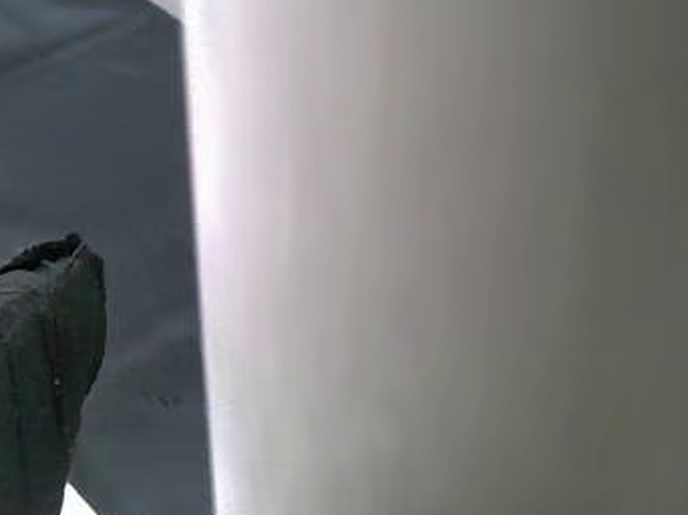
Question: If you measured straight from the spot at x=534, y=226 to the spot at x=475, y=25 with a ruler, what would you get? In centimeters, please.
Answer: 1.5 cm

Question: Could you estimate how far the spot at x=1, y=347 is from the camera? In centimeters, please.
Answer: 7.3 cm

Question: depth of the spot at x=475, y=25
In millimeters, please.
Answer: 56 mm

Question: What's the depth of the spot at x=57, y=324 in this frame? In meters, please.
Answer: 0.086 m

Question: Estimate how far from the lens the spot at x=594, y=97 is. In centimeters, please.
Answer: 5.6 cm

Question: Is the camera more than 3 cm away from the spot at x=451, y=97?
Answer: yes

